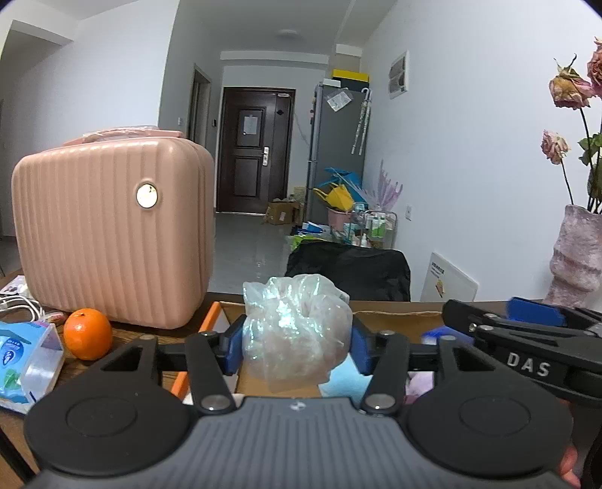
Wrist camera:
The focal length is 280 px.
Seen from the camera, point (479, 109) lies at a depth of 90.5 cm.
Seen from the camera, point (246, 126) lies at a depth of 409.0 cm.
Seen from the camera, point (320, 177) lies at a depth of 273.5 cm.
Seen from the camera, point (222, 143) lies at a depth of 414.7 cm.
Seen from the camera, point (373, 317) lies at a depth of 29.2 cm.
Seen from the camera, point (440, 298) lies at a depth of 121.6 cm.
